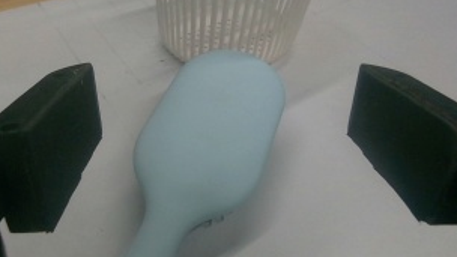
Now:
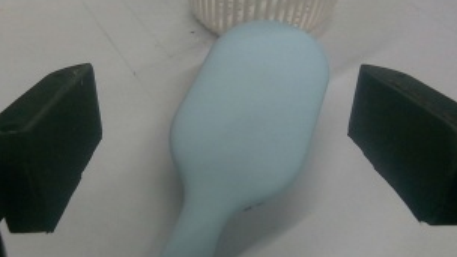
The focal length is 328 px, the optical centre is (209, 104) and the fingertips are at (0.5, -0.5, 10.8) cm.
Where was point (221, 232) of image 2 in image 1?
[180, 245]
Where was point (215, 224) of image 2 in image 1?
[174, 236]
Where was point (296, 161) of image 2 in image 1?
[255, 174]
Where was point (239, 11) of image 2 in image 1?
[206, 43]
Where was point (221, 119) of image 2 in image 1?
[184, 136]
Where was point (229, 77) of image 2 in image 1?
[192, 98]
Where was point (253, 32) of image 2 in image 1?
[217, 58]
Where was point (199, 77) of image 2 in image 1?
[164, 98]
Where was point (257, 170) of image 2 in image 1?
[217, 183]
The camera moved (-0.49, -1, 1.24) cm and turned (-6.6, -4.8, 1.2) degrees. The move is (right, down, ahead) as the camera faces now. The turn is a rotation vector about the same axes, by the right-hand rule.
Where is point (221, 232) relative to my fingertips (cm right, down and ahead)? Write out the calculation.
In image 1: (180, 245)
Lens distortion: small
Corrected for the turn = (180, 245) rotated by (6.6, 4.8, -1.2) degrees = (211, 202)
Disparity in y = 202 - 232 = -30 px
Pixels from centre = 202 - 104 = 98 px
Depth = (focal length * move down - pixels from centre * move ahead) / disparity = (328 * (-1) - 98 * 1.24) / (-30) = (-328 - 121.52) / (-30) = -449.52 / (-30) = 15.0 cm
Right of the camera = (x - centre x) * depth / focal length = (221 - 209) * 15.0 / 328 = 0.5 cm
Down from the camera = (y - centre y) * depth / focal length = (232 - 104) * 15.0 / 328 = 5.9 cm
Offset = (right, down, depth) - fingertips = (0.5, 5.9, 15.0) - (0.5, -0.5, 10.8) = (0.0, 6.4, 4.2) cm
Would closing now pinch that exact spot? no
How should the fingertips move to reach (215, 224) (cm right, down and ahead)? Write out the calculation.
In image 1: (174, 236)
Lens distortion: small
Corrected for the turn = (174, 236) rotated by (6.6, 4.8, -1.2) degrees = (205, 194)
Disparity in y = 194 - 224 = -30 px
Pixels from centre = 194 - 104 = 90 px
Depth = (focal length * move down - pixels from centre * move ahead) / disparity = (328 * (-1) - 90 * 1.24) / (-30) = (-328 - 111.6) / (-30) = -439.6 / (-30) = 14.7 cm
Right of the camera = (x - centre x) * depth / focal length = (215 - 209) * 14.7 / 328 = 0.3 cm
Down from the camera = (y - centre y) * depth / focal length = (224 - 104) * 14.7 / 328 = 5.4 cm
Offset = (right, down, depth) - fingertips = (0.3, 5.4, 14.7) - (0.5, -0.5, 10.8) = (-0.2, 5.9, 3.9) cm
Would closing now pinch that exact spot? no
